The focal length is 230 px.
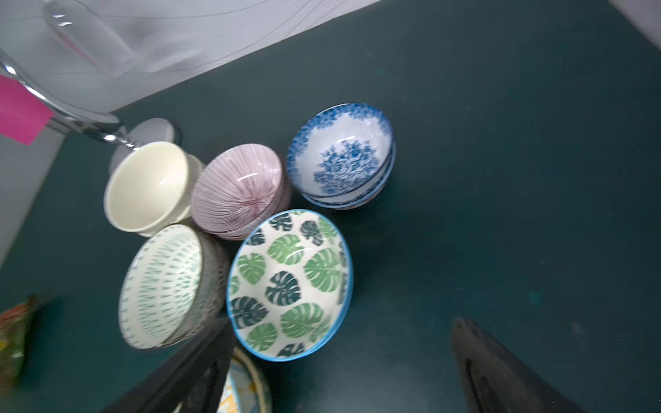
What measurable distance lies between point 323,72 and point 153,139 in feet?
1.152

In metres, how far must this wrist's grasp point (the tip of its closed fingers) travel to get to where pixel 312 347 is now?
0.111

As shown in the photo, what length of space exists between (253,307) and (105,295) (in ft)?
1.024

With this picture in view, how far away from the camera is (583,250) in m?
0.211

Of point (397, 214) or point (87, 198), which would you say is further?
point (87, 198)

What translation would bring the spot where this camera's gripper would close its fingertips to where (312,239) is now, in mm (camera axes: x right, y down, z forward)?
(-28, -13, 167)

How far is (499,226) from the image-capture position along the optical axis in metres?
0.238

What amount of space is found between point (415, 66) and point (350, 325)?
35.0 cm

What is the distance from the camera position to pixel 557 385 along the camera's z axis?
0.184m

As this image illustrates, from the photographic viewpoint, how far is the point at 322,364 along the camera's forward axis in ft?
0.786

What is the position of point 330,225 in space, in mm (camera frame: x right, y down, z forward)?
(-2, 19, 224)

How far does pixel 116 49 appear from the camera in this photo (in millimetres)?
392

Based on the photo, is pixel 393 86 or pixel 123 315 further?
pixel 393 86

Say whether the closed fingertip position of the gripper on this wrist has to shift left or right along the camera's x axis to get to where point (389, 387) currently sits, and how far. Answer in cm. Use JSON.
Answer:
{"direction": "right", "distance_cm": 4.7}

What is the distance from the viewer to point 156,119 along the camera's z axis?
0.475 metres

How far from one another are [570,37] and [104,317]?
0.742 meters

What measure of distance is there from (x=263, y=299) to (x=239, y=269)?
39mm

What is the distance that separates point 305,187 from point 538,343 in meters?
0.249

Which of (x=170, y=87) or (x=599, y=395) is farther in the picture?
(x=170, y=87)

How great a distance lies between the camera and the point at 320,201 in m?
0.244

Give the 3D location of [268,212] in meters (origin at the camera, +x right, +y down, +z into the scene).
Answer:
(-0.071, 0.009, 0.256)

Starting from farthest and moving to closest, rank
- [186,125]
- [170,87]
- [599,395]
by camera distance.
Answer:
[170,87] > [186,125] > [599,395]

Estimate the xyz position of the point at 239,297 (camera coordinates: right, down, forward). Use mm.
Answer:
(-92, 86, 228)

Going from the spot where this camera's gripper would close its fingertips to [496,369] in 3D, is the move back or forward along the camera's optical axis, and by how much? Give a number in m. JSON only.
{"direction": "back", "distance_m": 0.023}

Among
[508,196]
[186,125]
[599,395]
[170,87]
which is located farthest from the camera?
[170,87]

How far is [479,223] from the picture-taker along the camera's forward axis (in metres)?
0.245

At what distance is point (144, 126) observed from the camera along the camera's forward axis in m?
0.477
